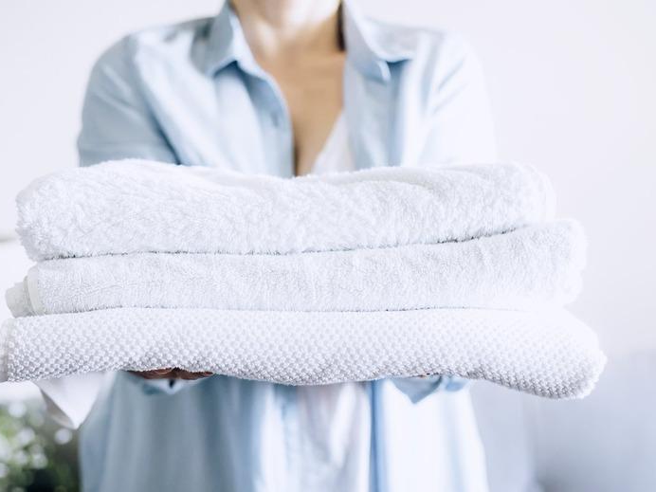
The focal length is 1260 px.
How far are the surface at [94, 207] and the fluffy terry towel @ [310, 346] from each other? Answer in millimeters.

197 millimetres

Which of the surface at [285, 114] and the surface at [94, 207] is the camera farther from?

the surface at [285, 114]

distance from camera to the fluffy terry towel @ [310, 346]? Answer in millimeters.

966 millimetres

